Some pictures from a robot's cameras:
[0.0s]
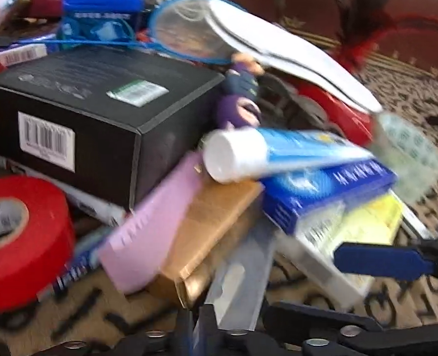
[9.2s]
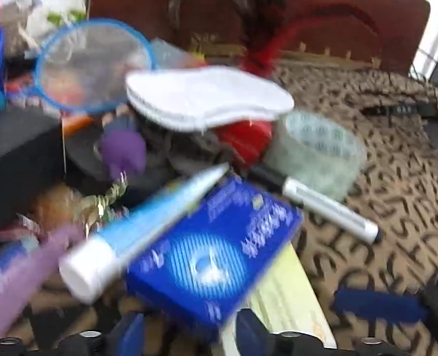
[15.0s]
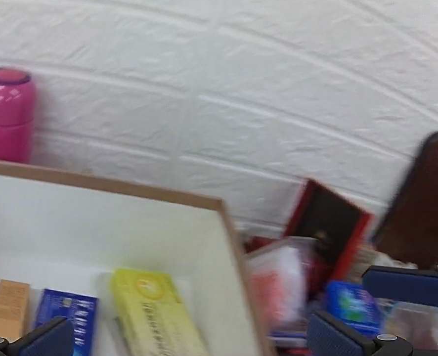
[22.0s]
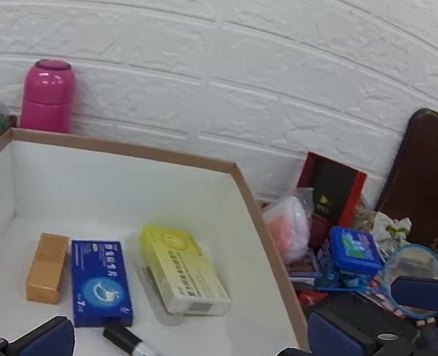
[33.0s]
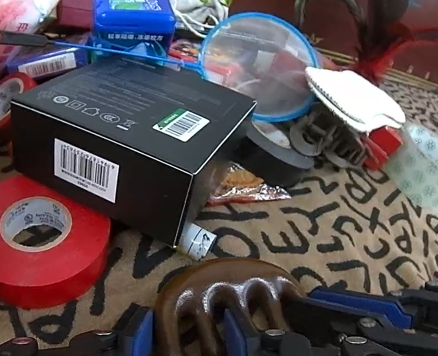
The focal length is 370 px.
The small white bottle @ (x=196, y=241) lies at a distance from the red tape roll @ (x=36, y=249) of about 77 mm.
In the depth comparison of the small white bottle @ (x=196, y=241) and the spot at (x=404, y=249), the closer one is the small white bottle @ (x=196, y=241).
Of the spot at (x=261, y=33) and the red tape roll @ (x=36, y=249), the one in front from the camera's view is the red tape roll @ (x=36, y=249).
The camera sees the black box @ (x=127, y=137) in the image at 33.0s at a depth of 149 mm.
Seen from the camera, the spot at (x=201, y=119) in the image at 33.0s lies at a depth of 179 mm.
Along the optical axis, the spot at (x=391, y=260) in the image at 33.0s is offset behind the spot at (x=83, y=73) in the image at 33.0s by 46 mm.
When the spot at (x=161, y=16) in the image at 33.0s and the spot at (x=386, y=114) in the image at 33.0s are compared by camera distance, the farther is the spot at (x=386, y=114) in the image at 33.0s.
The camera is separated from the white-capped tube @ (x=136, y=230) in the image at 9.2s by 202 mm.
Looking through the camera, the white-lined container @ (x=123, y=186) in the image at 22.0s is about 409 mm away.
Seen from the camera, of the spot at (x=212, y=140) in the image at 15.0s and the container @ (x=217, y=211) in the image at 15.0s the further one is the spot at (x=212, y=140) in the image at 15.0s.
